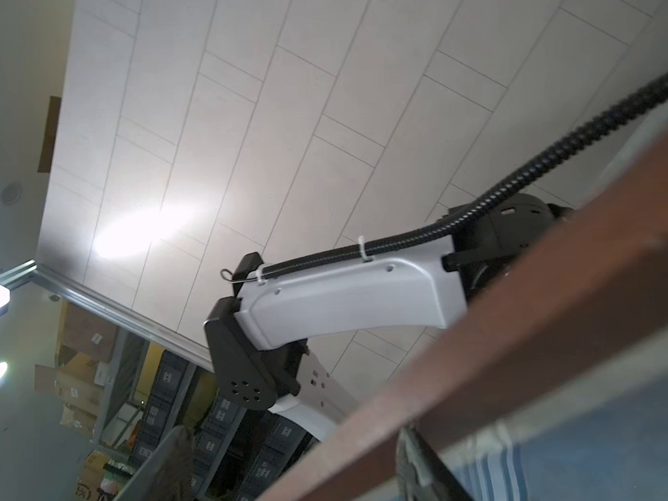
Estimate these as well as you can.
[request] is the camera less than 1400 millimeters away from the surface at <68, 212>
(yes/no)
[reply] yes
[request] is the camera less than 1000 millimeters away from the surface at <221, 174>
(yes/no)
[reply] yes
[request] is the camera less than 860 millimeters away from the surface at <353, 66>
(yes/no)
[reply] yes
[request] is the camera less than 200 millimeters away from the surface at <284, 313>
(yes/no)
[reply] no
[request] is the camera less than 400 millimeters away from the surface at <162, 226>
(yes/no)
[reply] no
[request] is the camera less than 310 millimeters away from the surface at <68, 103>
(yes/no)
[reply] no
